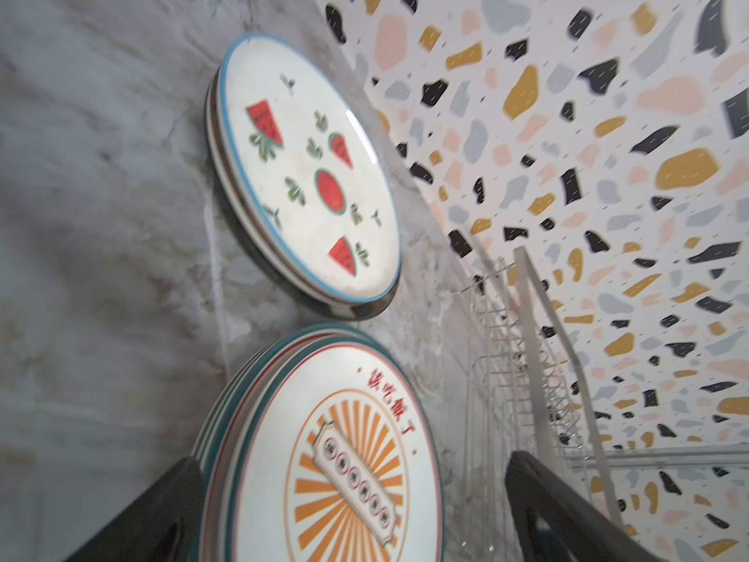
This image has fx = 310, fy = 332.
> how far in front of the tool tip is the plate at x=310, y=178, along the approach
7.6 inches.
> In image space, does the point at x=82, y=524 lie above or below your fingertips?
Below.
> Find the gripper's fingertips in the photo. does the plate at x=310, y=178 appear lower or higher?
Higher.
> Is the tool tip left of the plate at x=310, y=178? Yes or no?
No.
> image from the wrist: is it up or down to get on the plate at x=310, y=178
Up.
